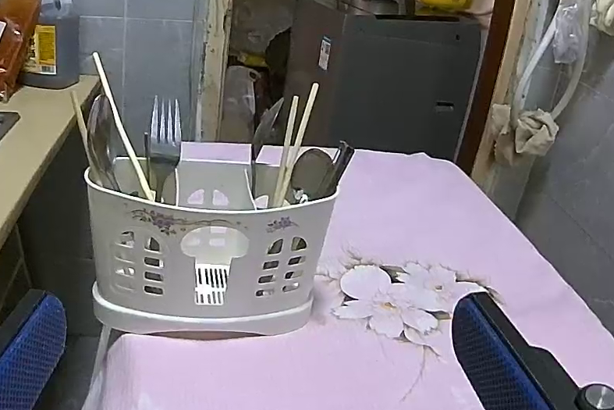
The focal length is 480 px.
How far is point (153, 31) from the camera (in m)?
0.91
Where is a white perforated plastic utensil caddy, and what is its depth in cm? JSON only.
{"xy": [208, 262], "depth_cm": 33.8}
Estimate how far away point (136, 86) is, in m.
0.95
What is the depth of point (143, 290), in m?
0.35
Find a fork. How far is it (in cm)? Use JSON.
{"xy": [165, 118], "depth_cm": 38.4}
